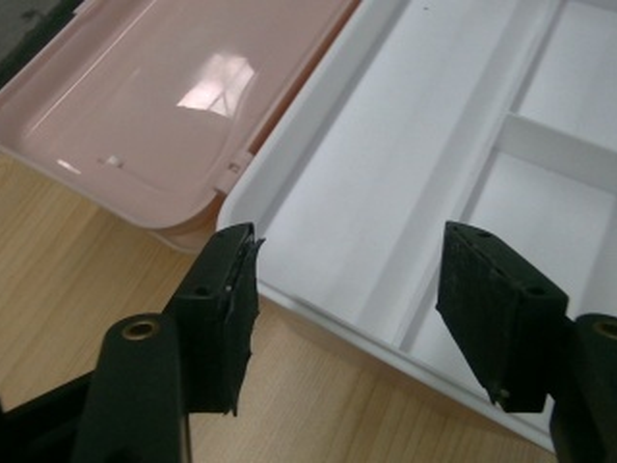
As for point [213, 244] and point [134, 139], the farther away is point [134, 139].
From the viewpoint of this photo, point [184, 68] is 24.6 cm away.
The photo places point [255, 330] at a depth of 26.8 cm.
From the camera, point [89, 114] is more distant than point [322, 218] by 4.9 cm.
